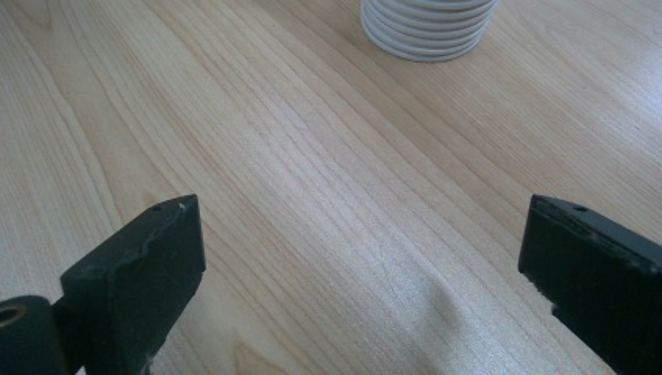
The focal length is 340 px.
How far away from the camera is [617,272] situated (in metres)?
0.065

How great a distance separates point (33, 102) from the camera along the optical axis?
17.0cm

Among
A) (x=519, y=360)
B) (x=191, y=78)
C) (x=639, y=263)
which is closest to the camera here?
(x=639, y=263)

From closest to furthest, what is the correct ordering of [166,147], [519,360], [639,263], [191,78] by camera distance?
[639,263] → [519,360] → [166,147] → [191,78]

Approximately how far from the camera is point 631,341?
2.51 inches

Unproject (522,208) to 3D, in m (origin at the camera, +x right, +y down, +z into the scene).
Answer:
(0.082, 0.009, 0.145)

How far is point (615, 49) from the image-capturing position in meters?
0.192

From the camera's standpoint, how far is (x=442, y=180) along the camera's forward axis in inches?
5.94

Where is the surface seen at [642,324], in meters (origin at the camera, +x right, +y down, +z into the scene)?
(0.057, 0.025, 0.062)

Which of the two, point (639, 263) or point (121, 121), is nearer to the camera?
point (639, 263)

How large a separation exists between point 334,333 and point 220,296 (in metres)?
0.044

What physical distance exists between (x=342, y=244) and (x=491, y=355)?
0.065m

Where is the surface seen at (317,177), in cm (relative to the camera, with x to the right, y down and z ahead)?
(-0.6, -0.4, 15.1)

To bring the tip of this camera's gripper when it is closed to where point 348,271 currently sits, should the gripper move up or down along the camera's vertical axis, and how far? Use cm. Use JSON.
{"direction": "down", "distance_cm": 2.6}

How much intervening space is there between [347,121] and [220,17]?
10.7cm

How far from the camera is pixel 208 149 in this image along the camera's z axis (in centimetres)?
15.7

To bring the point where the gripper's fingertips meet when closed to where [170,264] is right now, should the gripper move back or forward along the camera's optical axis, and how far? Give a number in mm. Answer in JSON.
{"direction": "back", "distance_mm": 39}

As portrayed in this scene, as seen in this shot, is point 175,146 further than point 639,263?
Yes

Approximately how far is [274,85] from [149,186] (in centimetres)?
7.8

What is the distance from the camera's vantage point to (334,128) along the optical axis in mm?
163

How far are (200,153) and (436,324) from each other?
0.402ft

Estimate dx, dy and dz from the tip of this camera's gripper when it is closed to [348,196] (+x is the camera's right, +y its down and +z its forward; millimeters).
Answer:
(-1, -3, 35)

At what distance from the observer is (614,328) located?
0.219 feet

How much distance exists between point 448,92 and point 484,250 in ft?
0.275

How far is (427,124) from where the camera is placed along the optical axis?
165 mm

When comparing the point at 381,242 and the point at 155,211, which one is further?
the point at 381,242

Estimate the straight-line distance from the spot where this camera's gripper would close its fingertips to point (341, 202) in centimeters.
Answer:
3.3
